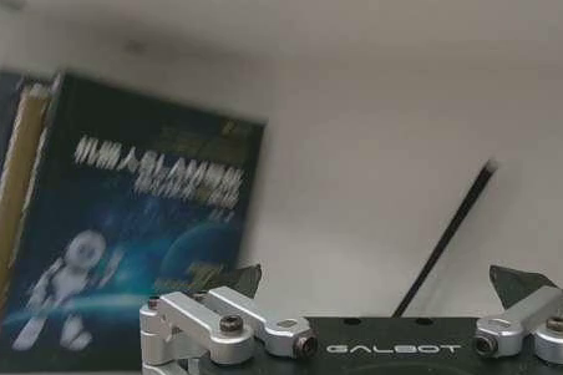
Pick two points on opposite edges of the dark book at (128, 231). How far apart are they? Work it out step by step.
Actual size ≈ 24.9 cm
Opposite edges: (91, 372), (163, 100)
Size in pixels = √((163 − 91)² + (372 − 100)²) = 281 px
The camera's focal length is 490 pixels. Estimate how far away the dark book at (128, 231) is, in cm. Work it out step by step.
Distance = focal length × actual size ÷ size in pixels = 490 × 24.9 ÷ 281 = 43.4 cm
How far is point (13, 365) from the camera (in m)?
0.392
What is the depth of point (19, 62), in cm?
52.9
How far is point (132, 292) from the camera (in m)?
0.437
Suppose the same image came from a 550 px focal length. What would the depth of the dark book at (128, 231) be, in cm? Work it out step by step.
Distance = focal length × actual size ÷ size in pixels = 550 × 24.9 ÷ 281 = 48.7 cm
